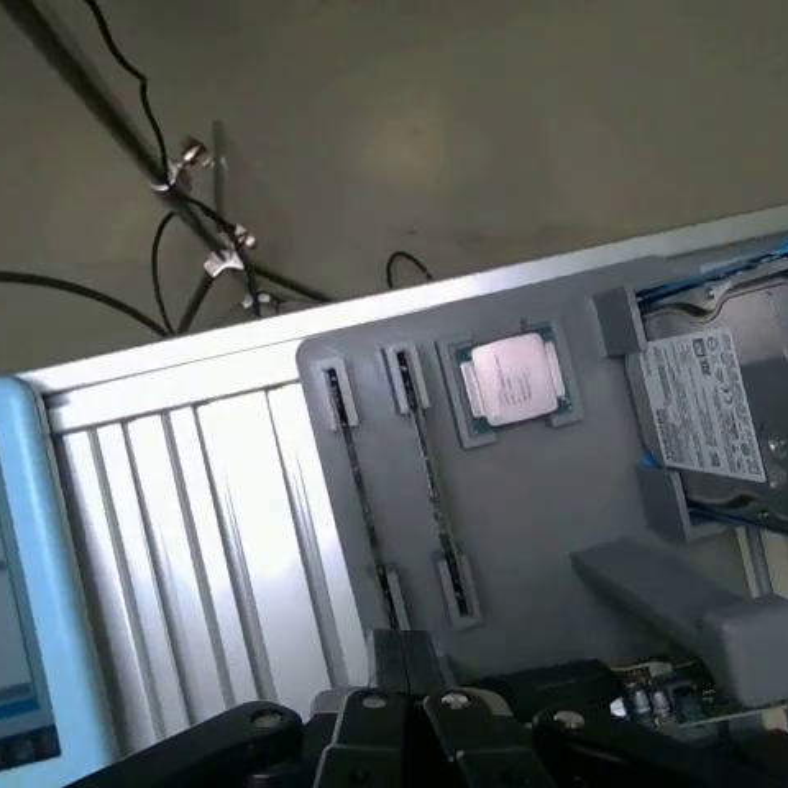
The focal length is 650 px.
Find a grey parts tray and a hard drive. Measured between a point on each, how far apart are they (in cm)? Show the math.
Grey parts tray: at (545, 511), depth ≈ 34.0 cm
Hard drive: at (742, 419), depth ≈ 25.0 cm
Difference in the image plane ≈ 7.1 cm
Depth difference = 34.0 - 25.0 = 9.0 cm
Total distance = sqrt(difference in the image plane^2 + depth difference^2) = sqrt(7.1^2 + 9.0^2) = 11.5 cm
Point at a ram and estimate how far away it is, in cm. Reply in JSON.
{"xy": [429, 483], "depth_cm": 33.5}
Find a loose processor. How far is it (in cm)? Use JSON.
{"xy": [513, 383], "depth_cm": 32.7}
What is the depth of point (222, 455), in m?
0.346
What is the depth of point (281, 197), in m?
1.204
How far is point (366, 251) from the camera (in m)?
1.207
